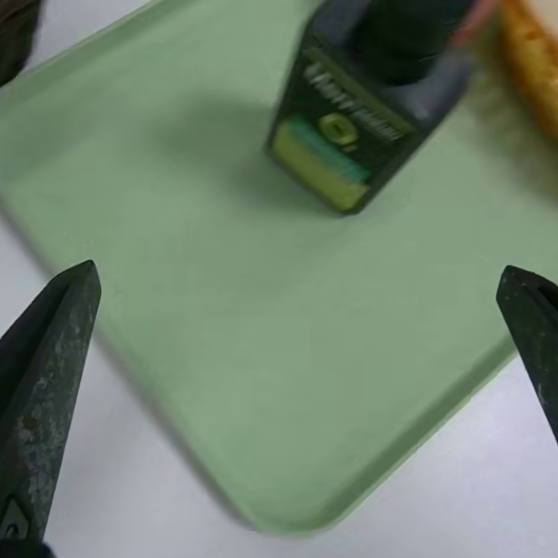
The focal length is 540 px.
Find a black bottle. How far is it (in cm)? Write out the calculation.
Location: (377, 82)
Endpoints: (307, 24), (435, 128)
Apparent span = √((435 − 307)² + (128 − 24)²) = 165 px
True span ≈ 6.1 cm
Distance = focal length × true span ÷ apparent span = 540 × 6.1 ÷ 165 = 20.0 cm
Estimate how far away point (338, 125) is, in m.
0.227
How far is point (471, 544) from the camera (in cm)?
26.8
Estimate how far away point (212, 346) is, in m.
0.268
